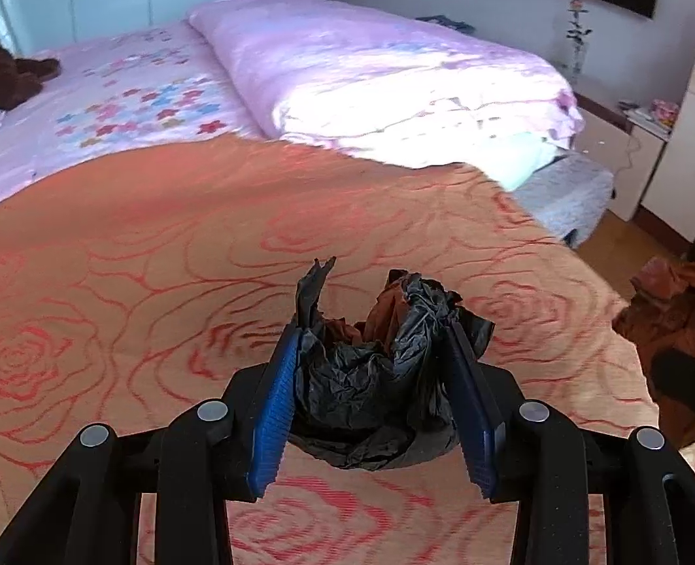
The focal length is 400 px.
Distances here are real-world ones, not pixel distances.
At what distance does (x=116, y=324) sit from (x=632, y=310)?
26.0cm

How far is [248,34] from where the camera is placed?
832 mm

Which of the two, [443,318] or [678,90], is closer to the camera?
[443,318]

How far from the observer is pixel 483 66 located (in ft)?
2.417

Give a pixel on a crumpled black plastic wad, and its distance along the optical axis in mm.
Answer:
(370, 392), 102 mm

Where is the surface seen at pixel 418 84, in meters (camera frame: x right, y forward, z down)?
(0.127, 0.664, -0.358)

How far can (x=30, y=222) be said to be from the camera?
0.275 metres

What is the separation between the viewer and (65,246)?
251 millimetres

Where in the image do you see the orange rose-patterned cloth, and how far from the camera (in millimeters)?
(108, 326), 206 millimeters

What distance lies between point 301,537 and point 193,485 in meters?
0.108

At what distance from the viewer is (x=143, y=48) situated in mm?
1276

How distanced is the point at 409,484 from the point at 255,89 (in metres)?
0.700

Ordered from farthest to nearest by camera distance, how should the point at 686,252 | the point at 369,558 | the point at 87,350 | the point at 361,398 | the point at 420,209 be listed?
the point at 686,252
the point at 420,209
the point at 87,350
the point at 369,558
the point at 361,398

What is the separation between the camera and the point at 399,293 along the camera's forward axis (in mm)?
112

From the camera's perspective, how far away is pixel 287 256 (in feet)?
0.855

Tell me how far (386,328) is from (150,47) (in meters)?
1.711

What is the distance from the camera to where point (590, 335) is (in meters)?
0.223

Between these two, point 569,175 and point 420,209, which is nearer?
point 420,209

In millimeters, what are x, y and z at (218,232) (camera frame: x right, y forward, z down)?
(-91, 273, -34)
